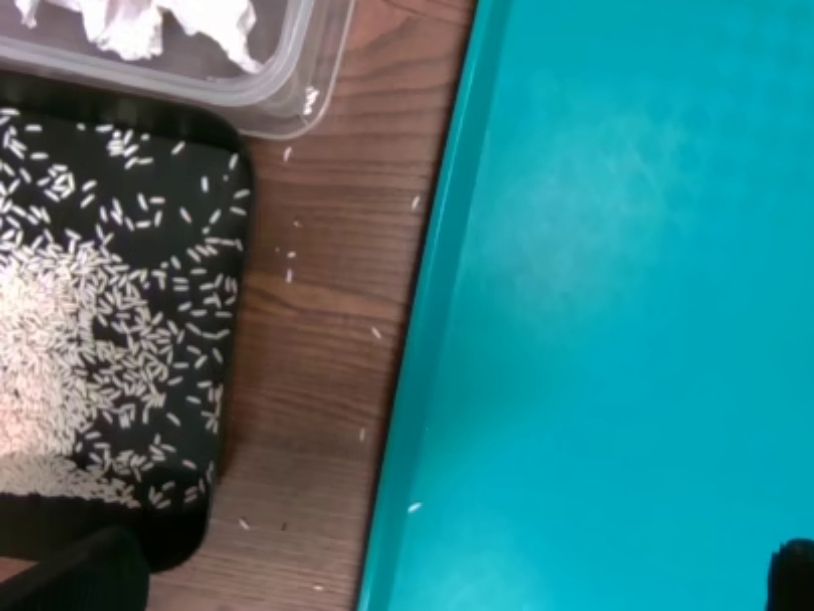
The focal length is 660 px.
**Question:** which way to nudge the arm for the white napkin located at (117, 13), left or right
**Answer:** Hmm, left.

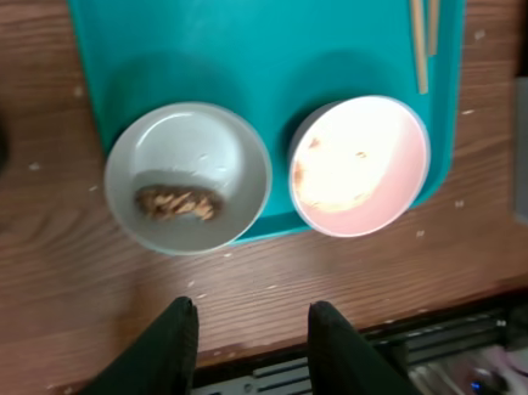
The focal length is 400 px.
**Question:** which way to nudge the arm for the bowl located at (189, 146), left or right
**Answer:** Hmm, left.

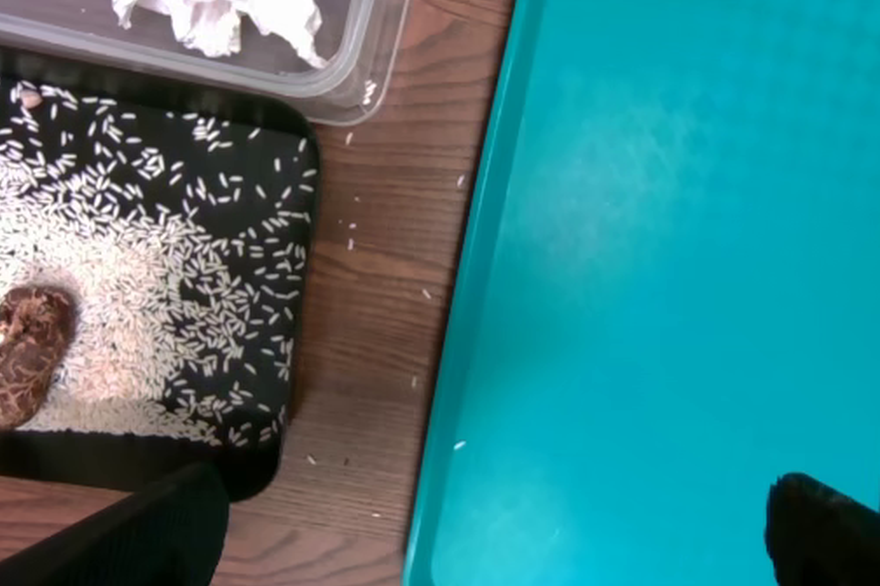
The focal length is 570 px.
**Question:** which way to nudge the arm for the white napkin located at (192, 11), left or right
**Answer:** Hmm, left.

